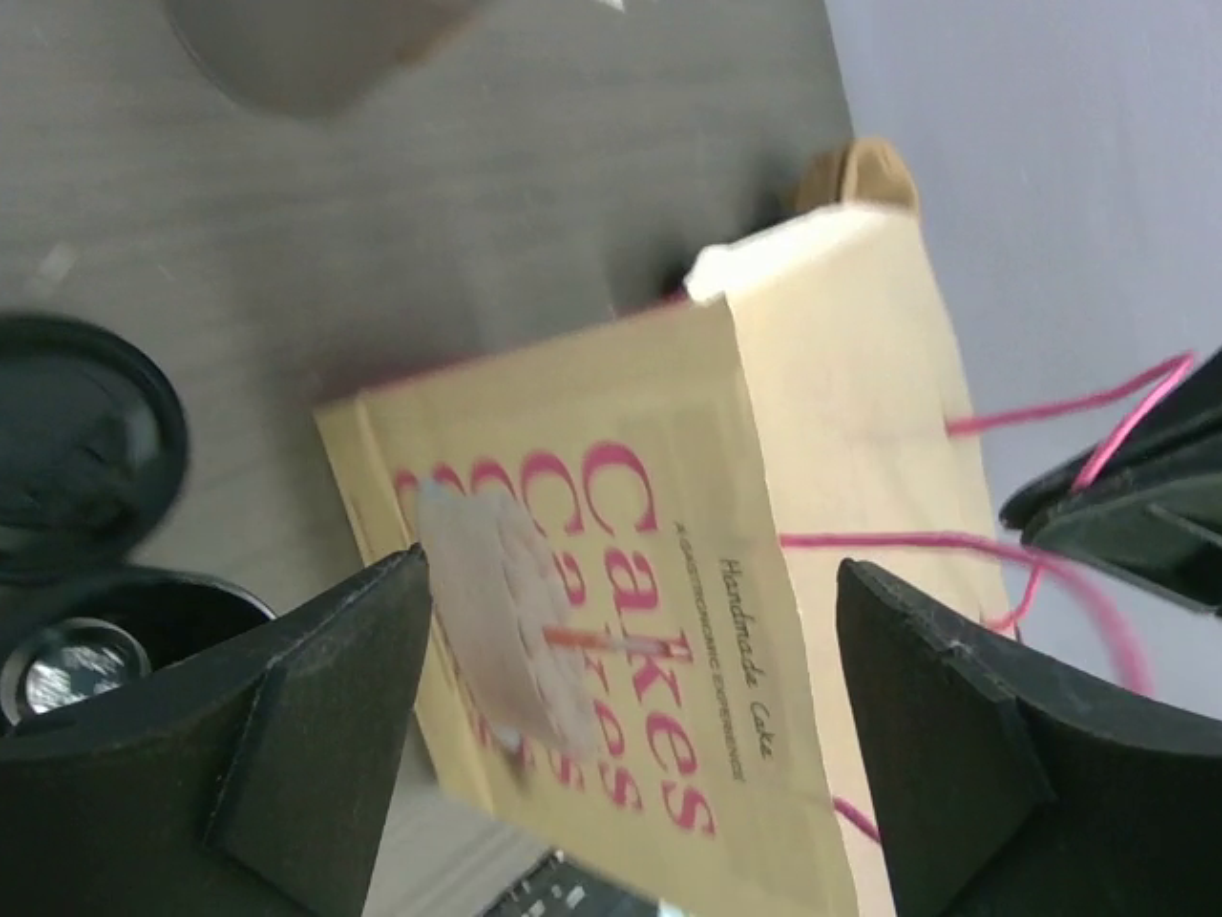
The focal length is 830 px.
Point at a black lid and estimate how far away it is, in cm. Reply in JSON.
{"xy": [21, 430], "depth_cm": 28.5}
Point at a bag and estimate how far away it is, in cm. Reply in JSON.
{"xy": [713, 425], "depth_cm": 23.4}
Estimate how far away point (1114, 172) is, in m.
0.689
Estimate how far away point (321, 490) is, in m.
0.406
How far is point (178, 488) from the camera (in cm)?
30.7
